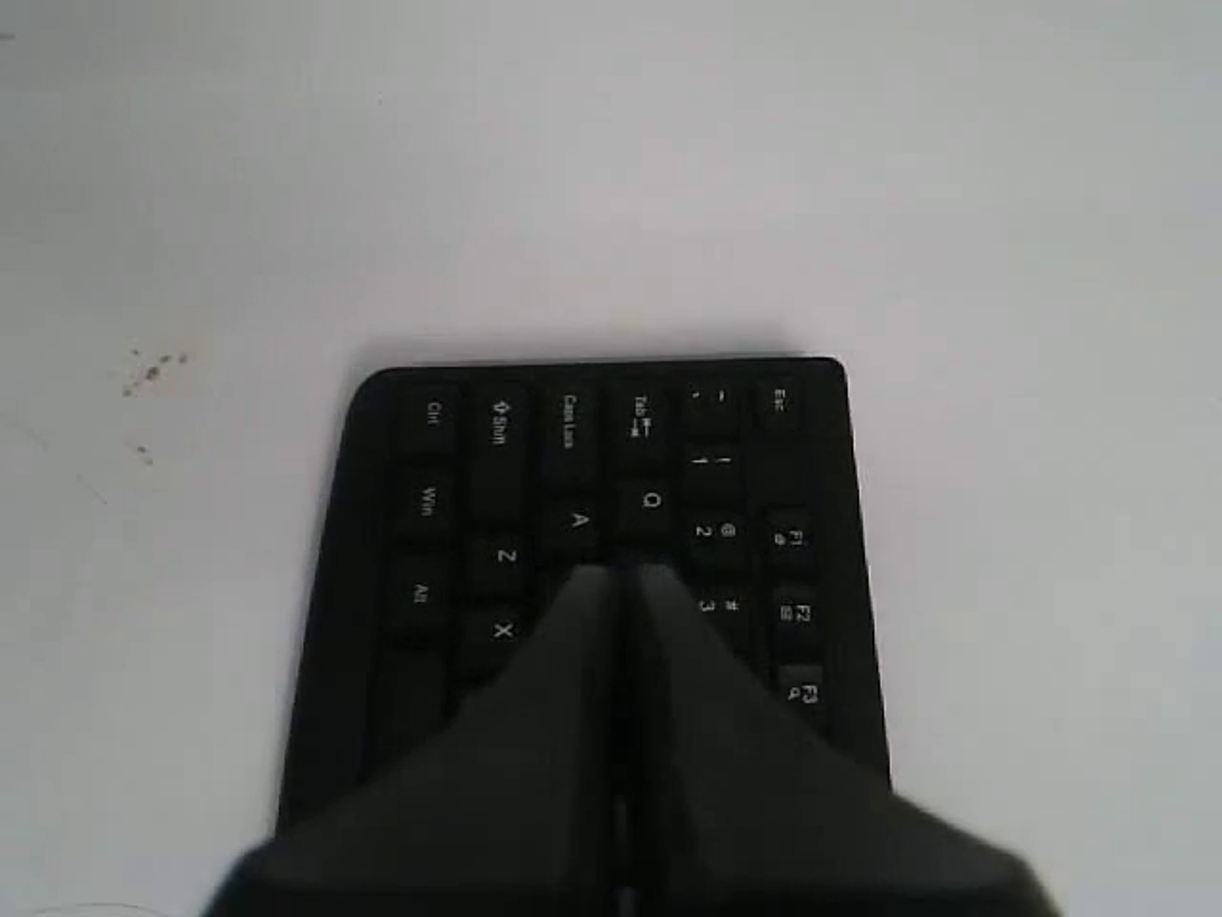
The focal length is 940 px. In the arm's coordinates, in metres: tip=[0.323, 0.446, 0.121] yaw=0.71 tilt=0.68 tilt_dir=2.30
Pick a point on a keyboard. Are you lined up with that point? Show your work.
Keyboard: pixel (485, 478)
Where the gripper would land if it went straight down: (612, 711)
Error right in the image ≈ -0.033 m
Error up in the image ≈ 0.058 m
Image right, in the arm's axes = (cos(yaw), sin(yaw)) = (cos(0.71), sin(0.71)) = (0.758, 0.652)
Image up, in the arm's axes = (-sin(yaw), cos(yaw)) = (-0.652, 0.758)
Move = error right × image right + error up × image up = -0.033 × (0.758, 0.652) + 0.058 × (-0.652, 0.758) = (-0.063, 0.022) m
Goal = tip + move = (0.323, 0.446) + (-0.063, 0.022) = (0.260, 0.468) m
Length of the move = √((-0.063)² + 0.022²) = 0.067 m
Lined up (within 0.02 m)? 0.067 ≥ 0.02, so no
